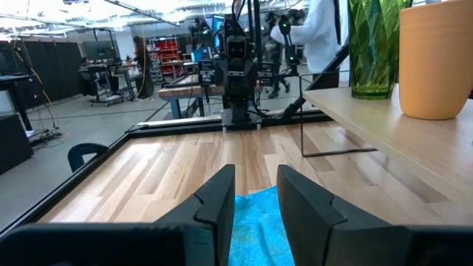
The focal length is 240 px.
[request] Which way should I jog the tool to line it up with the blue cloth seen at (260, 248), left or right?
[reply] Right, no doubt.
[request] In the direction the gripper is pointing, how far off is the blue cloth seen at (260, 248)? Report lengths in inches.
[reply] 5.1 in or so.
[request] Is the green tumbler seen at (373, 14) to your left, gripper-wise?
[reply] no
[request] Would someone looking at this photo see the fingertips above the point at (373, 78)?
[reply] No.
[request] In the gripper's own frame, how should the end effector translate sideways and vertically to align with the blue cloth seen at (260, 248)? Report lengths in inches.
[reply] The gripper should go 0.7 in right and 6.9 in down.
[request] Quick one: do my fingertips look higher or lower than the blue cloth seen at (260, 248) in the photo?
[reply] In the photo, the fingertips appear higher than the blue cloth seen at (260, 248).
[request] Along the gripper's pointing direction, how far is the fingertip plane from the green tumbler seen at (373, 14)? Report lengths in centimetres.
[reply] It's 29.5 cm.
